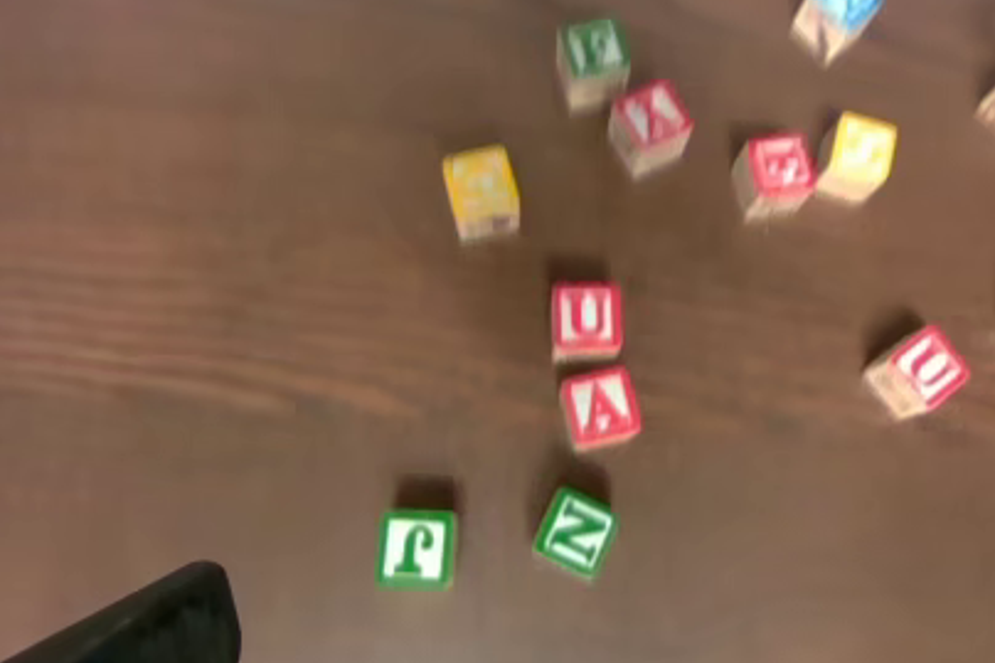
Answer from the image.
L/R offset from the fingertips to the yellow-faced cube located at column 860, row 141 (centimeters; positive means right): 12.1
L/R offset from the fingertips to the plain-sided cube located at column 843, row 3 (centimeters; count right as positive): 11.8
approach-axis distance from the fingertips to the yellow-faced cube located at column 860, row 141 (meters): 0.327
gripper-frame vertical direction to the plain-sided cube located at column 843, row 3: up
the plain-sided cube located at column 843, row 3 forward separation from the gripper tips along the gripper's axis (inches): 14.9
